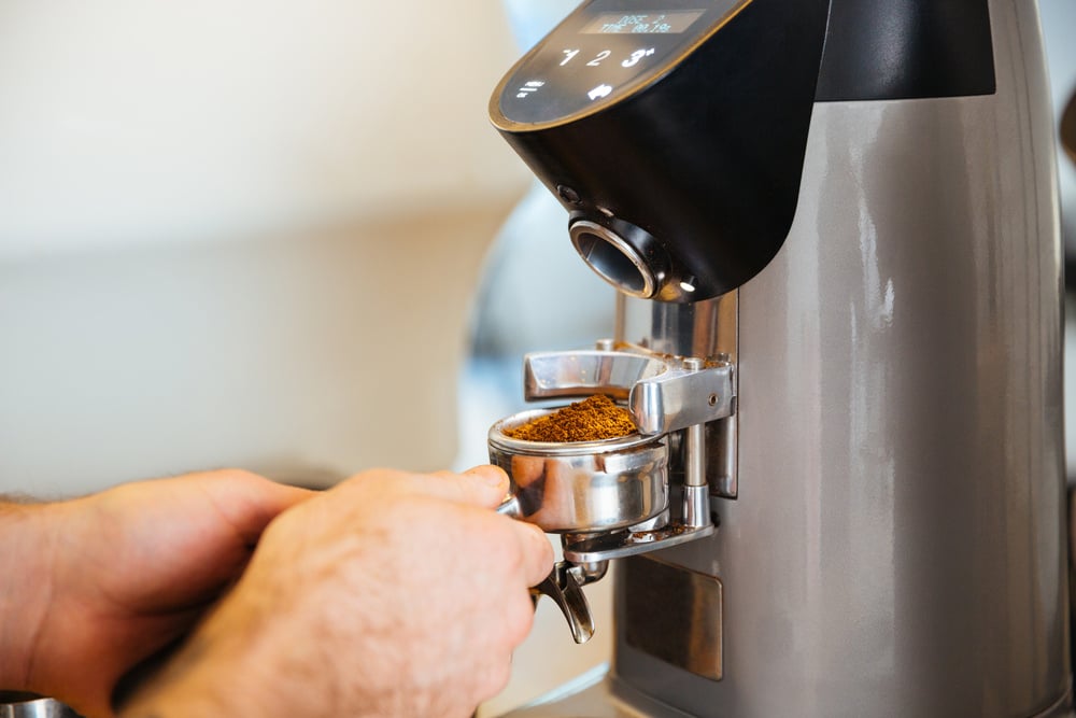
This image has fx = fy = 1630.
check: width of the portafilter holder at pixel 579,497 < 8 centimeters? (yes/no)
Yes.
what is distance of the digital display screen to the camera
~64.3 centimeters.
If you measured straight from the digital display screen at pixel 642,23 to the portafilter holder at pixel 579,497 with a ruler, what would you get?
~18.8 centimeters.
